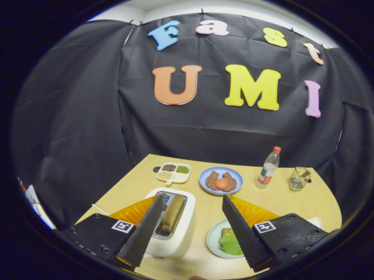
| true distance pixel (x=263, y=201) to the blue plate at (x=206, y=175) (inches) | 12.2 |
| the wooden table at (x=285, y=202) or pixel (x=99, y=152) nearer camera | wooden table at (x=285, y=202) |
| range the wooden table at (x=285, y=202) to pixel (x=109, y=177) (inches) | 42.0 |
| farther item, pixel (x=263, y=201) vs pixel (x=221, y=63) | pixel (x=221, y=63) |
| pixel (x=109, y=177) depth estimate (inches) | 29.2 |
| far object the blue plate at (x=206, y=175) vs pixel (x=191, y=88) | pixel (x=191, y=88) |
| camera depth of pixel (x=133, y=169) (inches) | 25.1 |
